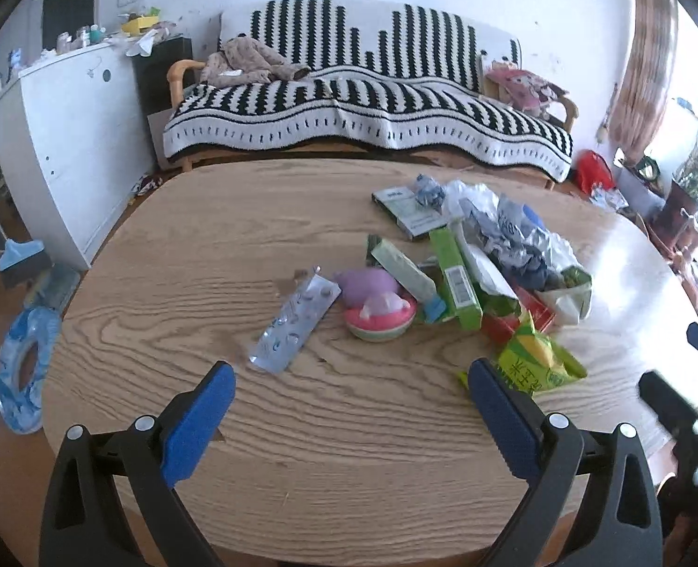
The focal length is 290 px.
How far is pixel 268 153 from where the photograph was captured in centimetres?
89.7

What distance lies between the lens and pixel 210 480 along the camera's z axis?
0.15m

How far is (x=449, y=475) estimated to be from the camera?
16.8cm

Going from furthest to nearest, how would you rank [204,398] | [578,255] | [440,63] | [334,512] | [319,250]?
[440,63], [578,255], [319,250], [334,512], [204,398]

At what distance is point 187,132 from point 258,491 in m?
1.06

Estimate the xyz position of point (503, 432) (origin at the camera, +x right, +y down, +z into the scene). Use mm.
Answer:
(50, 48, 74)

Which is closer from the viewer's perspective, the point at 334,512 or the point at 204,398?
the point at 204,398

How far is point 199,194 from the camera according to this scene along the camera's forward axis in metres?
0.39

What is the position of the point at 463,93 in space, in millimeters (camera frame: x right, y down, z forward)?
(578, -957, 1132)

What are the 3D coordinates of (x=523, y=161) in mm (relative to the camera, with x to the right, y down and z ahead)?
(703, -490, 923)

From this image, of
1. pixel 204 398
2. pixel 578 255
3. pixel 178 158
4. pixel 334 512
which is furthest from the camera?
pixel 178 158

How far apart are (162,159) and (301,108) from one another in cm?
105.9

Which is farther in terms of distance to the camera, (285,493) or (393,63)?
(393,63)

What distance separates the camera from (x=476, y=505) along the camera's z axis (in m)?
0.15

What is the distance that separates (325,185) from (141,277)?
28.9cm

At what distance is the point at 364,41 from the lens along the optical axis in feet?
3.32

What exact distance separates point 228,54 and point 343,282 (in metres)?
1.33

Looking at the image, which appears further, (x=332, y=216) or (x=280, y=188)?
(x=280, y=188)

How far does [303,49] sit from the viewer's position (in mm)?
1011

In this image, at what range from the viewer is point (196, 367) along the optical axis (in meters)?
0.21

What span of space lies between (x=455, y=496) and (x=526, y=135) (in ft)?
3.87

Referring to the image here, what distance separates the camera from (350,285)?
0.812 feet

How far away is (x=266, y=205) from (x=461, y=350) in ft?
1.00
